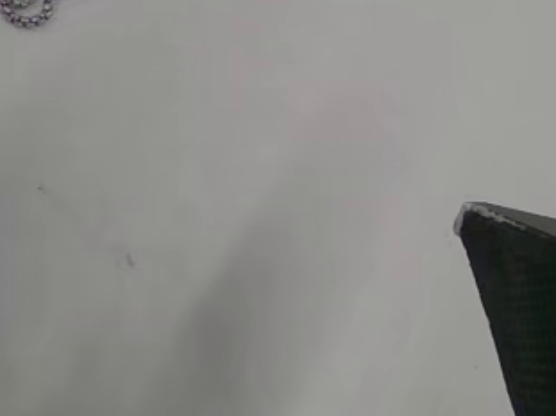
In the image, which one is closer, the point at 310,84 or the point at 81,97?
the point at 81,97

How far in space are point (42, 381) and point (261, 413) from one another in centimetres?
4.7

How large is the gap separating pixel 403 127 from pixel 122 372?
100mm

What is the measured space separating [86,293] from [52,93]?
0.047m

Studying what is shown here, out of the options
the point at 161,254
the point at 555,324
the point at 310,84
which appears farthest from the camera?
the point at 310,84

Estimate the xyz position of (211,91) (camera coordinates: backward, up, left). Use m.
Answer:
(-0.173, 0.029, 0.017)

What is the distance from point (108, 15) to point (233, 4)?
35mm

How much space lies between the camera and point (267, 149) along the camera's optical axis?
0.175 m

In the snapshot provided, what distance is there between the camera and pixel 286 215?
17.1 cm

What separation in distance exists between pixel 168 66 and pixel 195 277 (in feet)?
0.174

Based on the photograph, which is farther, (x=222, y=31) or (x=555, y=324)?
(x=222, y=31)

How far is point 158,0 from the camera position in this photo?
175 millimetres

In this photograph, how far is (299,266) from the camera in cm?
16.8

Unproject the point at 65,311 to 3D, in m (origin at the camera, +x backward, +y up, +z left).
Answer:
(-0.142, -0.022, 0.044)

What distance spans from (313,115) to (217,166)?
0.106 feet

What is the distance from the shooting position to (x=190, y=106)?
169 millimetres

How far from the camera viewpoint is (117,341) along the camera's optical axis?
14.5 cm

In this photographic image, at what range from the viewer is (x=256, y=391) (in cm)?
15.5

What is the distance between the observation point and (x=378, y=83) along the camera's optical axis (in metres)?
0.196

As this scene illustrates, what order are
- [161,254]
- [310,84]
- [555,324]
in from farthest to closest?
[310,84] → [161,254] → [555,324]

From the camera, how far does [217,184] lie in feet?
0.544

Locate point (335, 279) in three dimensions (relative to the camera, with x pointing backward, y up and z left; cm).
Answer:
(-17.1, -1.7, -1.3)
